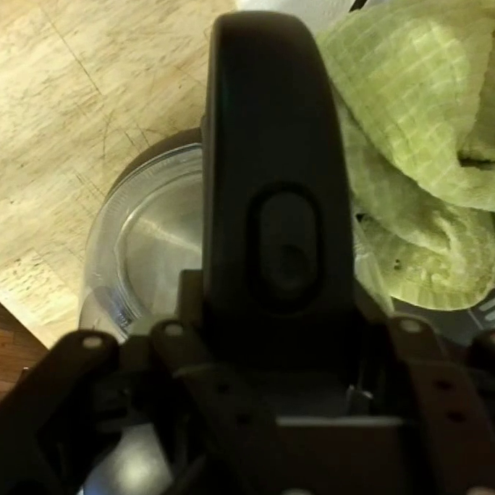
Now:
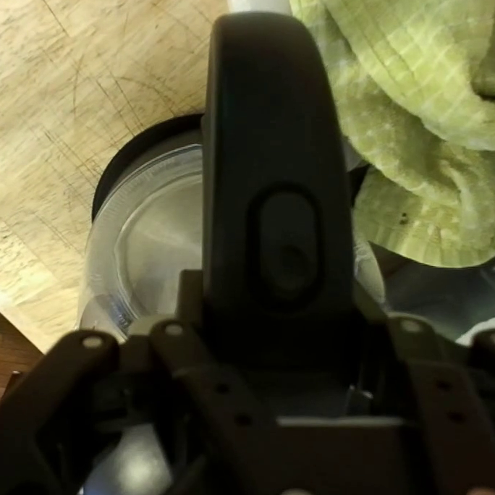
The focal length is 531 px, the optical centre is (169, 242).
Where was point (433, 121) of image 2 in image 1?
[425, 183]
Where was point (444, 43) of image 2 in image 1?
[435, 120]
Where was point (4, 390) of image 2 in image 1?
[13, 386]
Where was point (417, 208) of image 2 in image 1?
[409, 255]
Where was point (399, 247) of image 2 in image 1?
[394, 291]
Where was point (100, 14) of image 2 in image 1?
[130, 76]
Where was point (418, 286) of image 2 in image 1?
hidden
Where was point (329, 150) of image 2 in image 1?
moved
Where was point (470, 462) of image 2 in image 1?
on the gripper
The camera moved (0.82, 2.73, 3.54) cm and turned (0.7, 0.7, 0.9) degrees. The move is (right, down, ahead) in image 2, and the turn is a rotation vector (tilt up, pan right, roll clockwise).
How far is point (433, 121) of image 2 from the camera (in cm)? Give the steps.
Match in image 1: (425, 183)
Lens distortion: small
Corrected for the turn = (425, 183) rotated by (-0.7, -0.7, -0.9) degrees = (416, 186)
Parallax in y = 186 - 121 = 65 px
Pixels from centre = 186 - 242 = -56 px
Depth = (focal length × move down - pixels from centre × move ahead) / parallax = (531 × 2.73 - (-56) × 3.54) / 65 = (1449.63 - (-198.24)) / 65 = 1647.87 / 65 = 25.4 cm
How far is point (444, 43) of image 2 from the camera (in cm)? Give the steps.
Match in image 1: (435, 120)
Lens distortion: small
Corrected for the turn = (435, 120) rotated by (-0.7, -0.7, -0.9) degrees = (424, 123)
Parallax in y = 123 - 43 = 80 px
Pixels from centre = 123 - 242 = -119 px
Depth = (focal length × move down - pixels from centre × move ahead) / parallax = (531 × 2.73 - (-119) × 3.54) / 80 = (1449.63 - (-421.26)) / 80 = 1870.89 / 80 = 23.4 cm
